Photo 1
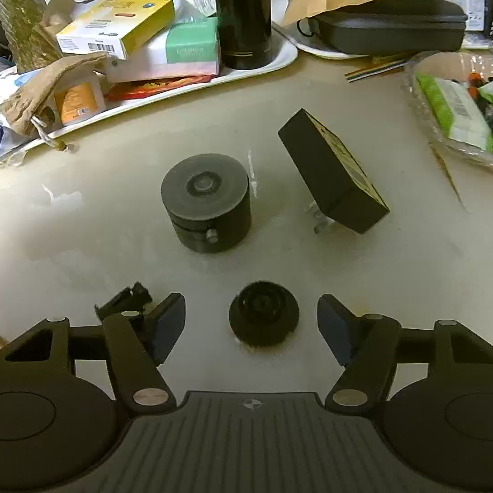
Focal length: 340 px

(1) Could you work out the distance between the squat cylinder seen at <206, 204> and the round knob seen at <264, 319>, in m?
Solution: 0.08
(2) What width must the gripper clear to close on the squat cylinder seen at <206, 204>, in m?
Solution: 0.06
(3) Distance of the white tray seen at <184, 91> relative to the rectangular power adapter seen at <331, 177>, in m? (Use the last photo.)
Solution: 0.21
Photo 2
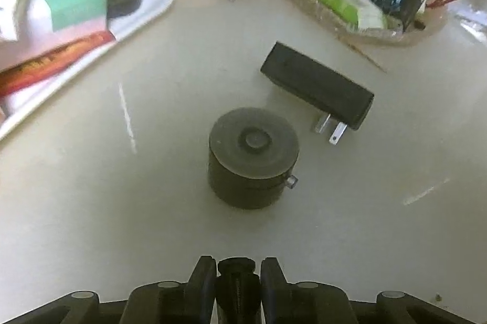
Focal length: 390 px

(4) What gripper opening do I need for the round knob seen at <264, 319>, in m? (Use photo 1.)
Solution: 0.04
